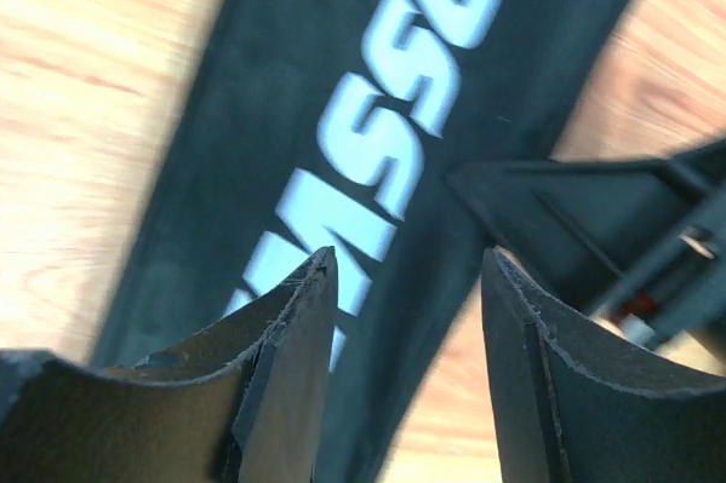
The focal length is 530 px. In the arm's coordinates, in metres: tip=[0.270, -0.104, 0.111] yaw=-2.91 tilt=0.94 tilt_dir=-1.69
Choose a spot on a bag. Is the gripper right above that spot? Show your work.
Bag: pixel (417, 17)
Spot straight below the gripper: (318, 228)
Gap right in the picture: about 0.044 m
Gap up in the picture: about 0.099 m
Picture right, in the arm's axes = (cos(yaw), sin(yaw)) = (cos(-2.91), sin(-2.91)) = (-0.973, -0.230)
Picture up, in the arm's axes = (-sin(yaw), cos(yaw)) = (0.230, -0.973)
Move = gap right * picture right + gap up * picture up = 0.044 * (-0.973, -0.230) + 0.099 * (0.230, -0.973) = (-0.020, -0.106) m
New position = tip + move = (0.270, -0.104) + (-0.020, -0.106) = (0.250, -0.210) m
Distance to move = sqrt((-0.020)^2 + (-0.106)^2) = 0.108 m
Lined up (within 0.02 m)? 0.108 >= 0.02, so no
